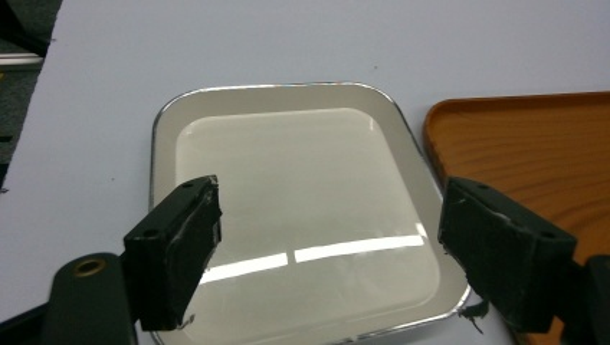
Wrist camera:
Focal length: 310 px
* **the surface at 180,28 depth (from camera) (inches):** 9.8
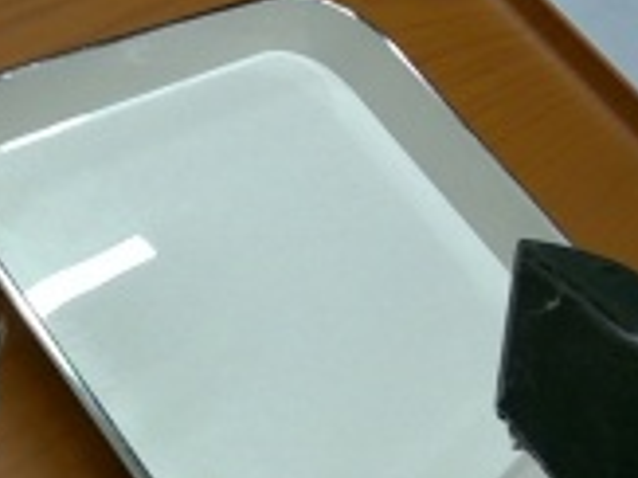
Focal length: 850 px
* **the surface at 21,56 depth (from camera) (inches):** 8.4
